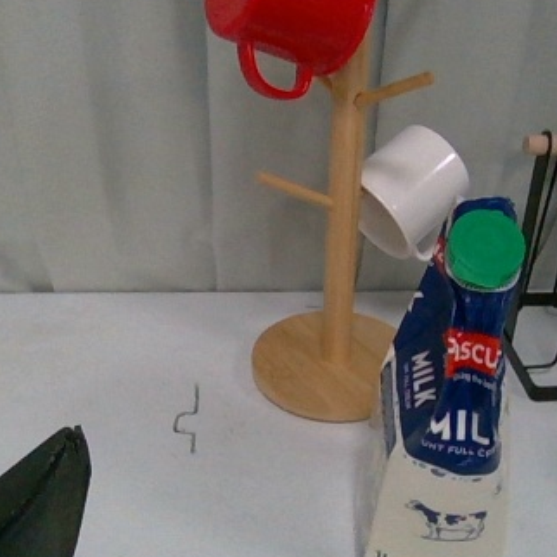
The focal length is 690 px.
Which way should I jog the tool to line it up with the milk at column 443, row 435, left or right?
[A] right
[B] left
A
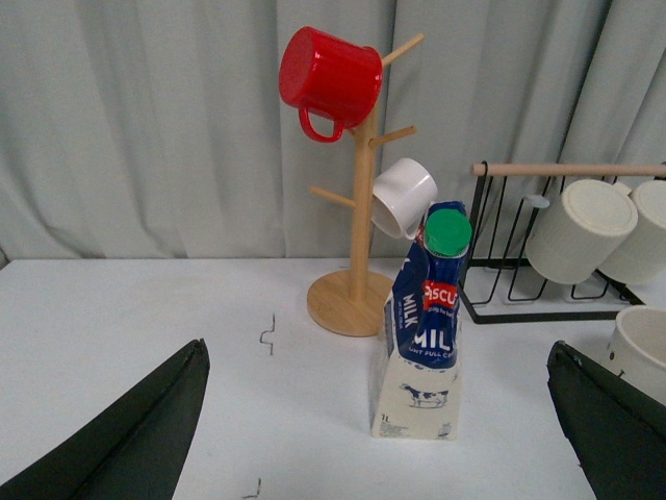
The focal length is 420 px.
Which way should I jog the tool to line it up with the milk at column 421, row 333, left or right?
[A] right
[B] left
A
